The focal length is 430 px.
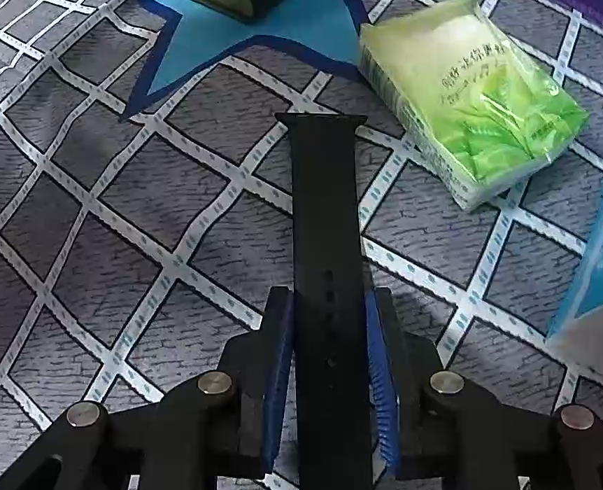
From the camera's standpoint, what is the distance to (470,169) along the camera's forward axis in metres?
0.12

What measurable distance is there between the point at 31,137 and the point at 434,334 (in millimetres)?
185

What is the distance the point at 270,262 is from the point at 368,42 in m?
0.09

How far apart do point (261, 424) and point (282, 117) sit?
4.42 inches

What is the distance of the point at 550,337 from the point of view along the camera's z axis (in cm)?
11.3

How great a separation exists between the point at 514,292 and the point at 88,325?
14.1 centimetres

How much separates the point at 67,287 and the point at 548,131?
0.17 metres

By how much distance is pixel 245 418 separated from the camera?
7.7 cm

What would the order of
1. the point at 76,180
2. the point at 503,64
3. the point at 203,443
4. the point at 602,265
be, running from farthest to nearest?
the point at 76,180 → the point at 503,64 → the point at 602,265 → the point at 203,443

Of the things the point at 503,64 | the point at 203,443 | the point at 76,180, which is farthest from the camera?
the point at 76,180

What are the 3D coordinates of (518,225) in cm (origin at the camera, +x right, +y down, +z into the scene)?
(7.3, -0.5, 13.2)

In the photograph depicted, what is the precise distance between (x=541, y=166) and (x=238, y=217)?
0.10m

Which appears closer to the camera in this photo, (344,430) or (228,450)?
(228,450)

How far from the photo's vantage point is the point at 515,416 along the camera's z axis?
0.236 ft

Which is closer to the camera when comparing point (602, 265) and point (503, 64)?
point (602, 265)

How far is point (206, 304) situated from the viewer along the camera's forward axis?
133 mm

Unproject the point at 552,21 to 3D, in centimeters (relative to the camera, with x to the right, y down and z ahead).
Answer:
(12.0, -10.4, 16.0)

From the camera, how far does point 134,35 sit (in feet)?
0.60

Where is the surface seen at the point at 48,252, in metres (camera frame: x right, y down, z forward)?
(-0.097, 0.006, 0.145)

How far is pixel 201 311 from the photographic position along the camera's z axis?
13.3 cm

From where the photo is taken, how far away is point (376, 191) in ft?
0.46

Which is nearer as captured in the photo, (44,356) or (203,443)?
(203,443)

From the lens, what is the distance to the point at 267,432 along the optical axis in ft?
0.25
